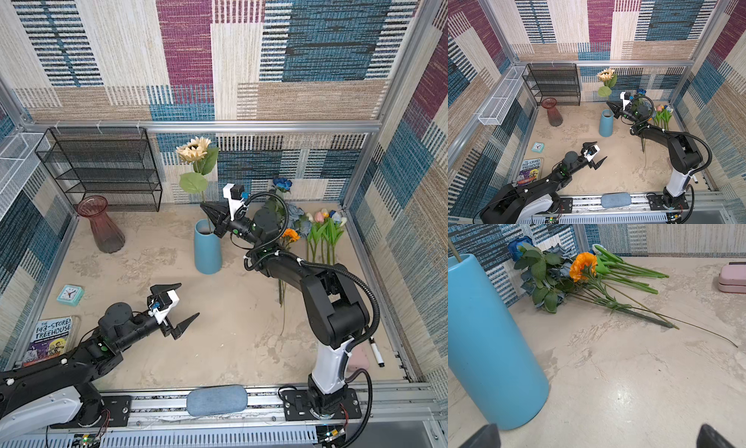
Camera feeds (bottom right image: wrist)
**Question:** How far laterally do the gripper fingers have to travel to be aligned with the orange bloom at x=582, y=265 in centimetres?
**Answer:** Left 2.4 cm

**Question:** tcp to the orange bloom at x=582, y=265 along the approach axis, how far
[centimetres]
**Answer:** 43.2 cm

